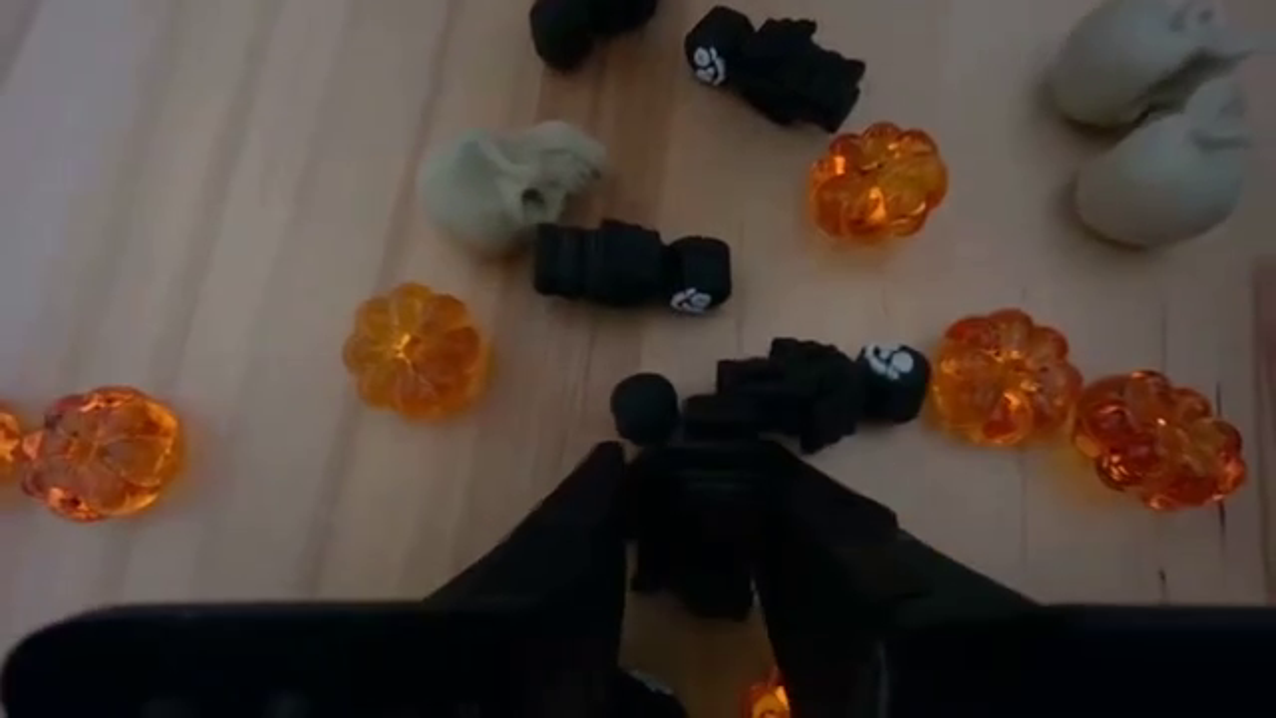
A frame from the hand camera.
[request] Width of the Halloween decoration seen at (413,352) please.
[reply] 22 mm
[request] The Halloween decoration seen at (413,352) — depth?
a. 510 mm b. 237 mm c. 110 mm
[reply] c.
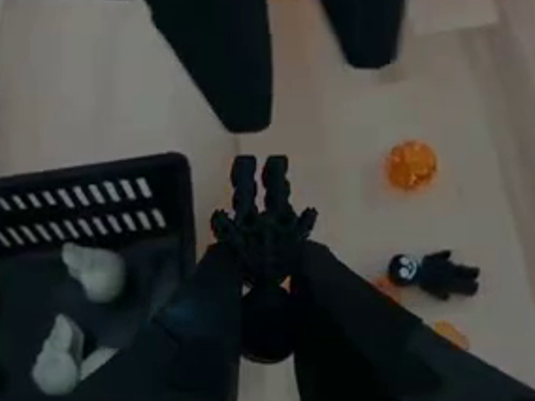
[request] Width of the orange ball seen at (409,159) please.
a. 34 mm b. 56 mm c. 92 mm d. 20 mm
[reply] d.
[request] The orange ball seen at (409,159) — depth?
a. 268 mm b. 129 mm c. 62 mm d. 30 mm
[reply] a.
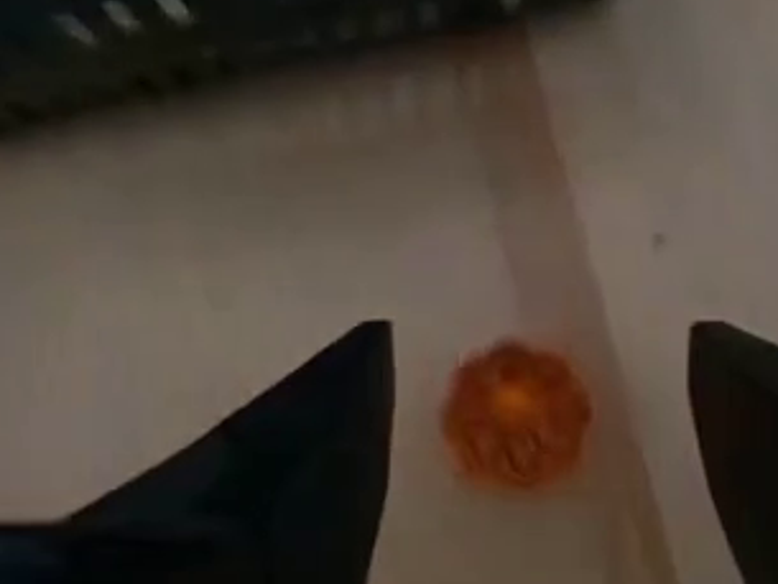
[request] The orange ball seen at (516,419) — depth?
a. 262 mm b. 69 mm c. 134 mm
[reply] c.
